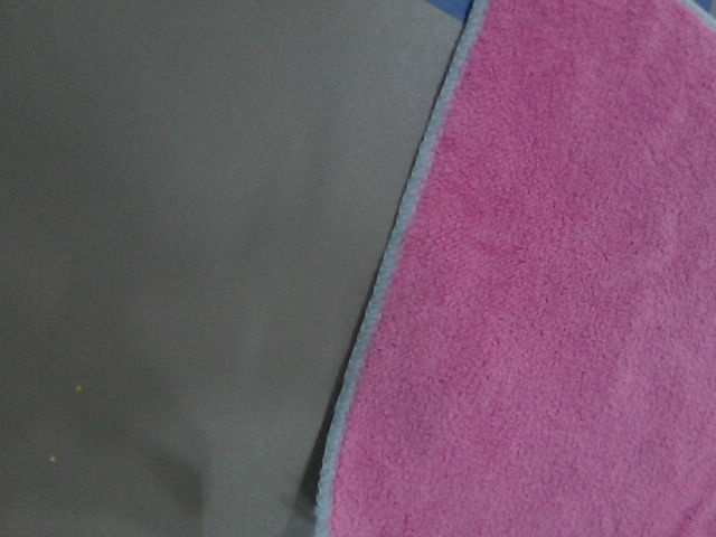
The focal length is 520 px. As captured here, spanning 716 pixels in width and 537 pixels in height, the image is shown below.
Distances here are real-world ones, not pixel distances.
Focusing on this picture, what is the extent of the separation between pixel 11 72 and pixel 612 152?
0.680 feet

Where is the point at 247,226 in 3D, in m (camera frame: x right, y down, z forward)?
(-0.034, -0.014, 0.162)

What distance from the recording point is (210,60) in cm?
15.7

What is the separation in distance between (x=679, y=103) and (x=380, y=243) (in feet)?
0.490

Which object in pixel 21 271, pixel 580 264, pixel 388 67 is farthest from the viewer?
pixel 580 264

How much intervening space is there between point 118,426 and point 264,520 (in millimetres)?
55

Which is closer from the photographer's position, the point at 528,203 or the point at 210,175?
the point at 210,175

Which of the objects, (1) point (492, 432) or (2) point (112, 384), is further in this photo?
(1) point (492, 432)

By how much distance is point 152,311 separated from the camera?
15.4cm

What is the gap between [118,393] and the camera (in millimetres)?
151

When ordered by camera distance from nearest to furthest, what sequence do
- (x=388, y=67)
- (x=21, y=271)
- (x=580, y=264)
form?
(x=21, y=271), (x=388, y=67), (x=580, y=264)

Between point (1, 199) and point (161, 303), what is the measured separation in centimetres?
5.0

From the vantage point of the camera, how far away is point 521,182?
0.193m

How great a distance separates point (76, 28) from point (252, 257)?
8.0 cm

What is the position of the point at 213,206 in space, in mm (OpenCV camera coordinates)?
(-44, -20, 158)

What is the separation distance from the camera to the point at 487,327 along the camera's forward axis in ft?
0.621

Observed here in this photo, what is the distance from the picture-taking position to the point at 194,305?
0.158 meters

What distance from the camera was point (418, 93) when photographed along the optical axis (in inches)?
7.10

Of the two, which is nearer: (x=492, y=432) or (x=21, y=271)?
(x=21, y=271)

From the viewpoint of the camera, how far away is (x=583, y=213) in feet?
0.669

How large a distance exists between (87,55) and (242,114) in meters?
0.045

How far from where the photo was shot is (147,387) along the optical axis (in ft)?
0.505

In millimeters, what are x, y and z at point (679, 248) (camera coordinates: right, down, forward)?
(138, -9, 223)
